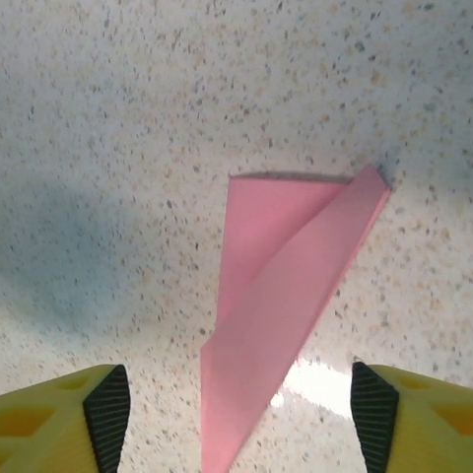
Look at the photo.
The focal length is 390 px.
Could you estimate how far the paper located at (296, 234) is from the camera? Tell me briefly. Its depth is about 18.7 cm.
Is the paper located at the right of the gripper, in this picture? yes
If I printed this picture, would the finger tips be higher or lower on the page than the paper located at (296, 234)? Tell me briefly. The finger tips are lower in the picture.
